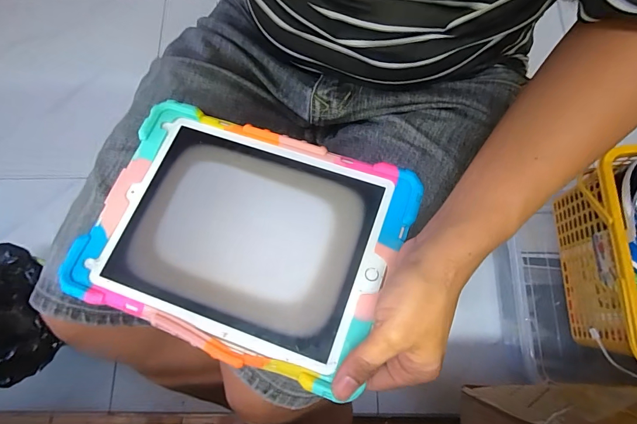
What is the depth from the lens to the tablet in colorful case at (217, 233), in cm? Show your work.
Opposite edges: (106, 194), (375, 305)
Actual size across the view ≈ 24.3 cm
Size in the image = √((375 − 106)² + (305 − 194)²) = 291 px
Focal length ≈ 360 px
Depth = focal length × actual size ÷ size in the image = 360 × 24.3 ÷ 291 = 30.1 cm
